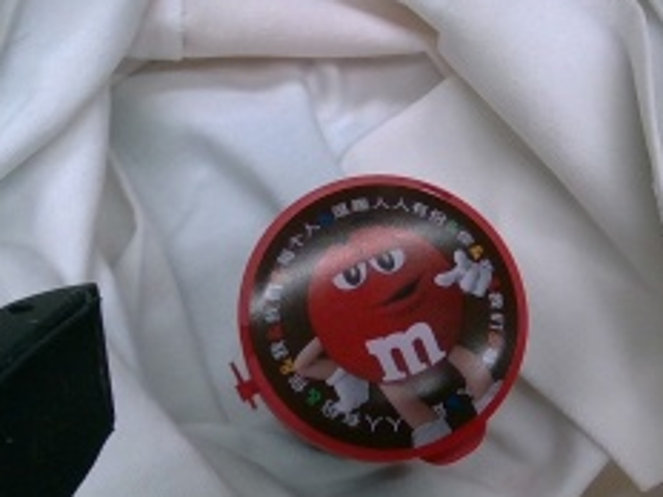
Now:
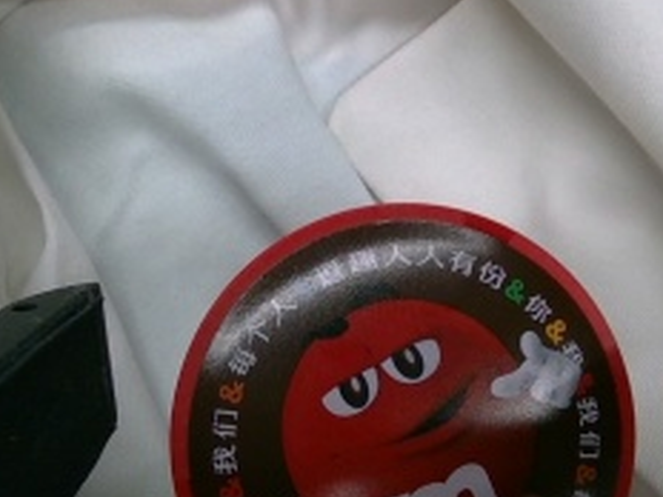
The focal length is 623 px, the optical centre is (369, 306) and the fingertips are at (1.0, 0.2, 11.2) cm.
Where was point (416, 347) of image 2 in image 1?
[390, 253]
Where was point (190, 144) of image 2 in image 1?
[240, 172]
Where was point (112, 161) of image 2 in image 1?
[183, 183]
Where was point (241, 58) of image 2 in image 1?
[280, 117]
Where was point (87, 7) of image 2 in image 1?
[173, 80]
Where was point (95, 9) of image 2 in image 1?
[178, 82]
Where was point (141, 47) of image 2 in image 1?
[210, 106]
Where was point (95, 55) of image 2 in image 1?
[177, 111]
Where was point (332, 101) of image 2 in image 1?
[344, 150]
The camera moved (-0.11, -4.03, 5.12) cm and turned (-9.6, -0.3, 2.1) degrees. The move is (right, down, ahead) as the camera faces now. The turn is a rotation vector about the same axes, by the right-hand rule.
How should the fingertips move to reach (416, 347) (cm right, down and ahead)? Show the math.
Same point in image 1: (390, 253)
Lens distortion: small
With the camera's turn undone = (390, 253) rotated by (9.6, 0.3, -2.1) degrees = (390, 144)
Parallax in y = 144 - 347 = -203 px
Pixels from centre = 144 - 306 = -162 px
Depth = (focal length × move down - pixels from centre × move ahead) / parallax = (623 × (-4.03) - (-162) × 5.12) / (-203) = (-2510.69 - (-829.44)) / (-203) = -1681.25 / (-203) = 8.3 cm
Right of the camera = (x - centre x) × depth / focal length = (416 - 369) × 8.3 / 623 = 0.6 cm
Down from the camera = (y - centre y) × depth / focal length = (347 - 306) × 8.3 / 623 = 0.5 cm
From the fingertips = (right, down, depth) - fingertips = (0.6, 0.5, 8.3) - (1.0, 0.2, 11.2) = (-0.4, 0.3, -2.9) cm
Between the fingers? maybe
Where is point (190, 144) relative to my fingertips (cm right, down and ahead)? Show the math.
Same point in image 1: (240, 172)
Lens distortion: small
With the camera's turn undone = (240, 172) rotated by (9.6, 0.3, -2.1) degrees = (230, 63)
Parallax in y = 63 - 144 = -81 px
Pixels from centre = 63 - 306 = -243 px
Depth = (focal length × move down - pixels from centre × move ahead) / parallax = (623 × (-4.03) - (-243) × 5.12) / (-81) = (-2510.69 - (-1244.16)) / (-81) = -1266.53 / (-81) = 15.6 cm
Right of the camera = (x - centre x) × depth / focal length = (190 - 369) × 15.6 / 623 = -4.5 cm
Down from the camera = (y - centre y) × depth / focal length = (144 - 306) × 15.6 / 623 = -4.1 cm
From the fingertips = (right, down, depth) - fingertips = (-4.5, -4.1, 15.6) - (1.0, 0.2, 11.2) = (-5.5, -4.3, 4.4) cm
Between the fingers? no
